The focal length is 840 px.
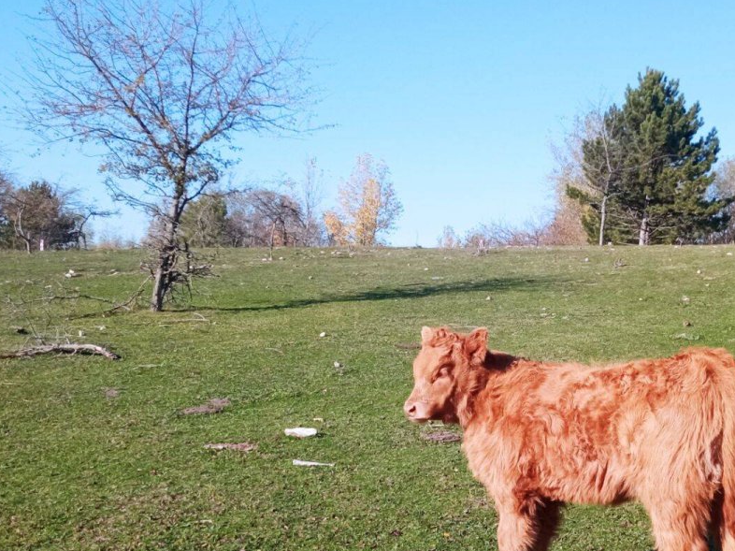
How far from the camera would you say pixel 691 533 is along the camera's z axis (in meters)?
4.52

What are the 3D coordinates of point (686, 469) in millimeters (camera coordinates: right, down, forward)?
(1808, 1091, 4511)

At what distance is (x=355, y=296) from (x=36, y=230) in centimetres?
3504

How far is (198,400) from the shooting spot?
12.7m

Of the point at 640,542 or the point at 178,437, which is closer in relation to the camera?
the point at 640,542

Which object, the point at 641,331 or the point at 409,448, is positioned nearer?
the point at 409,448

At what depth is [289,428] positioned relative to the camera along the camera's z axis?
11091 mm

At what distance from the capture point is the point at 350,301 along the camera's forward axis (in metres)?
22.7

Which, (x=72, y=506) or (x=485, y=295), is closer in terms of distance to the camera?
(x=72, y=506)

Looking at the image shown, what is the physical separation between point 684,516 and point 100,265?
29785 millimetres

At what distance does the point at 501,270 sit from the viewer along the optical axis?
2929cm

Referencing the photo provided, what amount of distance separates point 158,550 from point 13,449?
3950 millimetres

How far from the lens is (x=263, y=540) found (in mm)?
7289

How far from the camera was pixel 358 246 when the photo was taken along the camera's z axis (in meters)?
42.3

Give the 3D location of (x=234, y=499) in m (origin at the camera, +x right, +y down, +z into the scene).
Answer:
(-1.32, 2.24, 8.43)

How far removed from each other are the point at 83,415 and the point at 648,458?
910 centimetres

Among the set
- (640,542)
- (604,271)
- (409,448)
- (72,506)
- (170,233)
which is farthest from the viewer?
(604,271)

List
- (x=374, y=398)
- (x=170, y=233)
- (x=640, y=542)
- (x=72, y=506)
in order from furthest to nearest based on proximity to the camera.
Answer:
(x=170, y=233), (x=374, y=398), (x=72, y=506), (x=640, y=542)

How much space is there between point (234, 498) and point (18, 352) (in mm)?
8694

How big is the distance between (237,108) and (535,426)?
17481mm

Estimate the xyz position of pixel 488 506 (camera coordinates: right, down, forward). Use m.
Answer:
(1.19, 2.29, 8.07)

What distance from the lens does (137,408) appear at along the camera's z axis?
40.4ft

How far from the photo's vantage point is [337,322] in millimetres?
19583
